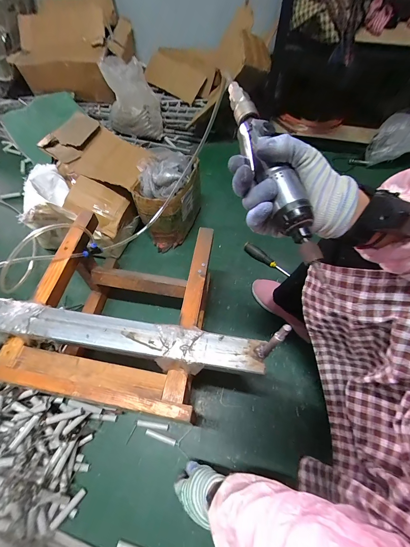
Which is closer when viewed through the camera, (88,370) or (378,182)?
(88,370)

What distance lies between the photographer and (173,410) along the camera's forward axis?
40.2cm

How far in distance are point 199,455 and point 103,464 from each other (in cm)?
22.6

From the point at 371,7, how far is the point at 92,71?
41.56 inches

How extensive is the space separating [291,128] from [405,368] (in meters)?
1.06

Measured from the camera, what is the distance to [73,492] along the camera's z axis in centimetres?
58.2

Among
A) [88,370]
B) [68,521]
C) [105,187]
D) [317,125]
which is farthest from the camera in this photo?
[317,125]

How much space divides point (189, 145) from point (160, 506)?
1244 mm

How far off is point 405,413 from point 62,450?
26.09 inches

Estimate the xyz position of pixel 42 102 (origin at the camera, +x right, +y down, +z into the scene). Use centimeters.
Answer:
(-70.5, -74.0, 111.6)

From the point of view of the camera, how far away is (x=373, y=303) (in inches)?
15.21

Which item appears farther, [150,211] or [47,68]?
[47,68]

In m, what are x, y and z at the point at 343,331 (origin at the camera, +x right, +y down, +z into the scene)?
(0.253, 0.106, 0.468)

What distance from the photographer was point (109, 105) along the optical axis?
3.972 ft

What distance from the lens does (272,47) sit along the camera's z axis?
3.017 feet

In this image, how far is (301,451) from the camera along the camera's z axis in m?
0.62

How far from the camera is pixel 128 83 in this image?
1101mm

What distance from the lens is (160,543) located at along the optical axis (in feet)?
1.78

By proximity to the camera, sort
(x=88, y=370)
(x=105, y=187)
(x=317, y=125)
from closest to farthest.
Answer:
1. (x=88, y=370)
2. (x=105, y=187)
3. (x=317, y=125)

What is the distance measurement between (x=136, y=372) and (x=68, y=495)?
0.38m

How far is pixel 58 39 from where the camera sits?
113.2cm

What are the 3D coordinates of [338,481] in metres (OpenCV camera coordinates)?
(0.205, 0.320, 0.397)

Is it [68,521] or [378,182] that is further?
[378,182]
